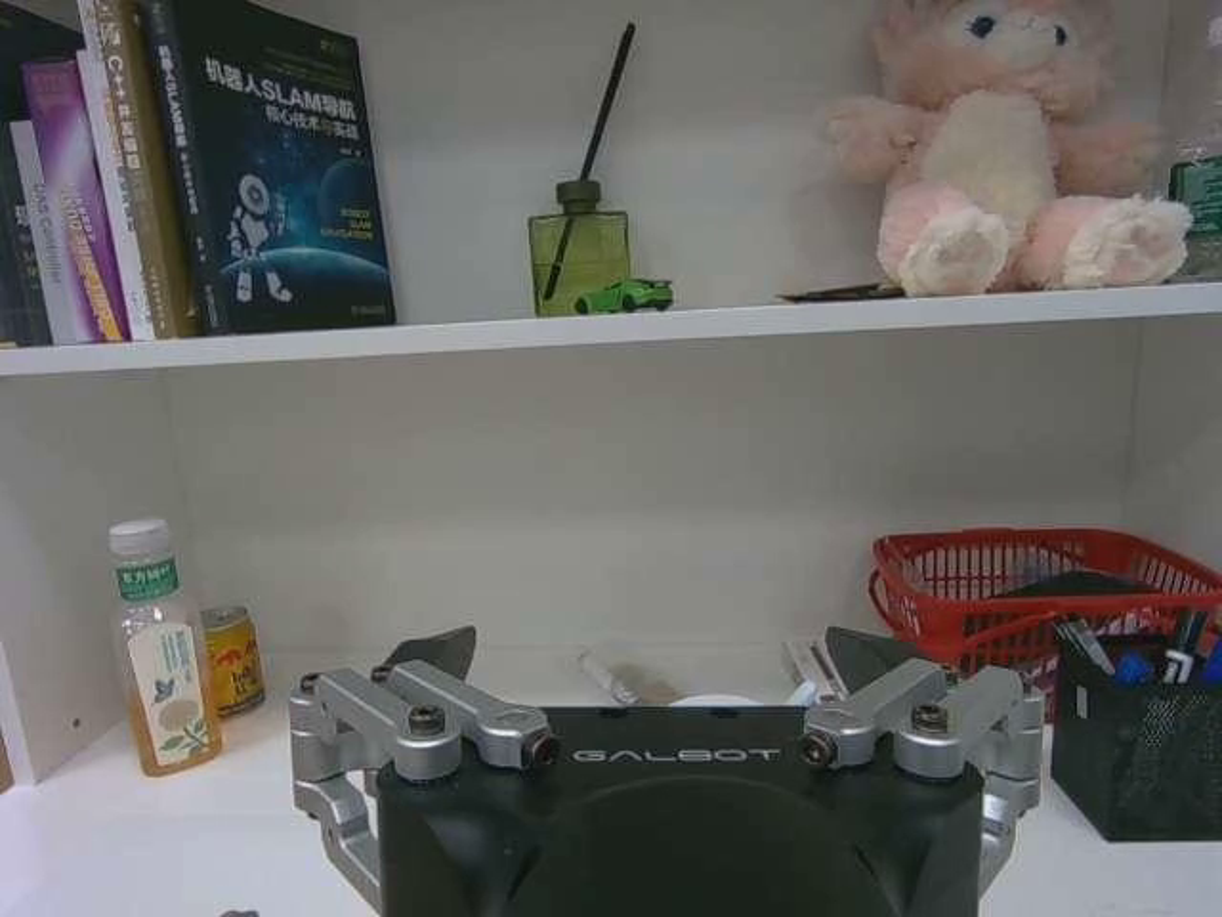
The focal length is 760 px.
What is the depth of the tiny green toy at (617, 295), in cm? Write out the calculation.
Real size ≈ 6.7 cm
Edge pixels: (576, 298), (673, 292)
Size in pixels = √((673 - 576)² + (298 - 292)²) = 97 px
Distance = focal length × real size / size in pixels = 760 × 6.7 / 97 = 52.5 cm
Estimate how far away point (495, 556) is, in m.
0.74
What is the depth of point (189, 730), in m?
0.57
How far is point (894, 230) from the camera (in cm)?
50.7
